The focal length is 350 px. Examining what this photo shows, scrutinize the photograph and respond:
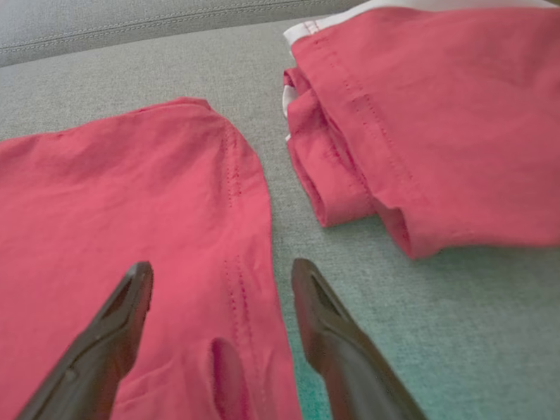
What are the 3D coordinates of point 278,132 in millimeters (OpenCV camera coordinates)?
(-1, -40, 188)

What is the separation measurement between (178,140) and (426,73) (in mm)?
109

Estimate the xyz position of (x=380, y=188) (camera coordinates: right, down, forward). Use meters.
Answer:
(0.036, -0.008, 0.138)

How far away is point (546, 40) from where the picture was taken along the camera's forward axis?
18.1 centimetres

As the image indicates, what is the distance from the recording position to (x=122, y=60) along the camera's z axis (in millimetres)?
261

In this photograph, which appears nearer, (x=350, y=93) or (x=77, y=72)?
(x=350, y=93)

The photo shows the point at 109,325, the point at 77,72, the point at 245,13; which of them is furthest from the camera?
the point at 245,13

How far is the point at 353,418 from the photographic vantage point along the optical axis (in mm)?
65

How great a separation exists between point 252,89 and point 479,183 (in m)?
0.134

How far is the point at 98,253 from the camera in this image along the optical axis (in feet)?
0.432

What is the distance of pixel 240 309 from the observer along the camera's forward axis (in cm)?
11.0

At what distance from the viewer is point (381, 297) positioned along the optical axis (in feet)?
0.428

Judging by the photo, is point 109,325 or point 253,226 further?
point 253,226

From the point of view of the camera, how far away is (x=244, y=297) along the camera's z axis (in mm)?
113

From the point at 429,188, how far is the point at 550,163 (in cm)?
3.7

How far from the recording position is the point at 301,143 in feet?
0.544

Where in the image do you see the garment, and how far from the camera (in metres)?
[13,230], 0.136 metres

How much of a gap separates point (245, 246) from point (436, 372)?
0.073m
